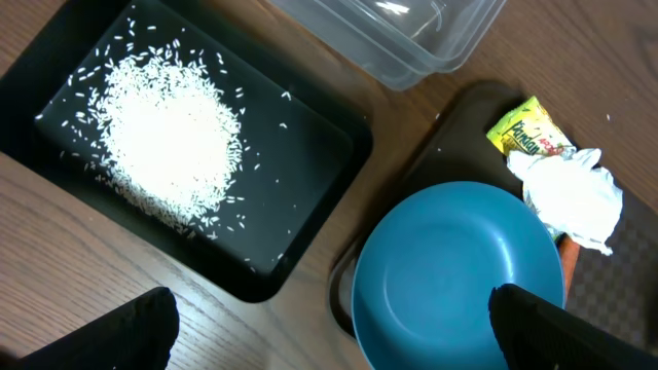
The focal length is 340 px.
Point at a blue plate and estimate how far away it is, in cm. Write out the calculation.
Location: (460, 242)
Edge pixels: (356, 275), (562, 275)
Apparent span = 562 - 356 = 206 px
Physical span ≈ 19.2 cm
Distance = focal length * physical span / apparent span = 340 * 19.2 / 206 = 31.7 cm
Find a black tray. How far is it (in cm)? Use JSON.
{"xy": [309, 155], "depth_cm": 32.5}
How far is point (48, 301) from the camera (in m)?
0.292
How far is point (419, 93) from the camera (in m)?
0.346
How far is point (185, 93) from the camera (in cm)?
30.9
